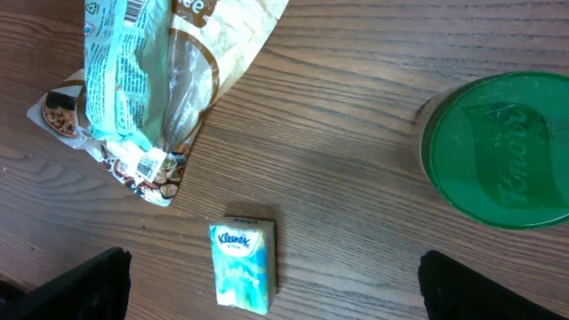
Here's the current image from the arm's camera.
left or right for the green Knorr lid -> right
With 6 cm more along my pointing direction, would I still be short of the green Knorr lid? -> no
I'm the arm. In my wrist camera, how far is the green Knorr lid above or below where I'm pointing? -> 2.7 cm up
